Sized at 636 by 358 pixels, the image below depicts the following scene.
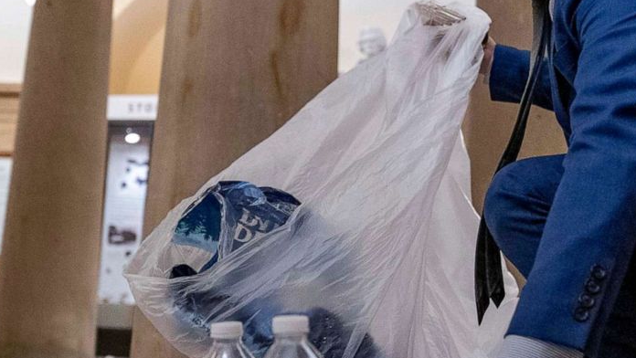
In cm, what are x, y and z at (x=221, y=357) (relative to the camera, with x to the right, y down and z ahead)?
(-13, 24, 143)

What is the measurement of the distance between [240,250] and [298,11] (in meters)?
1.56

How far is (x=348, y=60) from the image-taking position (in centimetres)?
1418

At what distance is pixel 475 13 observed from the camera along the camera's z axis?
6.57 feet

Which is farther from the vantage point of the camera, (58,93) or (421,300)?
(58,93)

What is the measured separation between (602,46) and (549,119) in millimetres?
2515

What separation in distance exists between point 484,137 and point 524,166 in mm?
2276

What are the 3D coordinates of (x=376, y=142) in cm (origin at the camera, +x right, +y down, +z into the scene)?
(11, -7, 185)

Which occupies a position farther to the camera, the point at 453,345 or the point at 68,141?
the point at 68,141

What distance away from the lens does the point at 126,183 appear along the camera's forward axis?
12000mm

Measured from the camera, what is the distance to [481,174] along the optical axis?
400 centimetres

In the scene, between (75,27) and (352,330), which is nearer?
(352,330)

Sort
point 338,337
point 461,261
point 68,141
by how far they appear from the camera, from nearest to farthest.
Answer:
1. point 338,337
2. point 461,261
3. point 68,141

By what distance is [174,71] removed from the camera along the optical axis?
3265 millimetres

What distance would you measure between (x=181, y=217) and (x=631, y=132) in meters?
0.87

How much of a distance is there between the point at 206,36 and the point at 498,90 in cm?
128

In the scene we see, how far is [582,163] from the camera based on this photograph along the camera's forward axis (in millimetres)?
1235

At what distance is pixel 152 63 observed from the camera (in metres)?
14.3

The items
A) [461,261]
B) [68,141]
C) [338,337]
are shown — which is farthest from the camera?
[68,141]

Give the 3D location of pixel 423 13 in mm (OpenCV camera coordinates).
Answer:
(208, -325, 2031)

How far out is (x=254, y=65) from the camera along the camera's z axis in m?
3.11

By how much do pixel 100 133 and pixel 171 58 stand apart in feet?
13.2

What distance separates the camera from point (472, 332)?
2053 millimetres
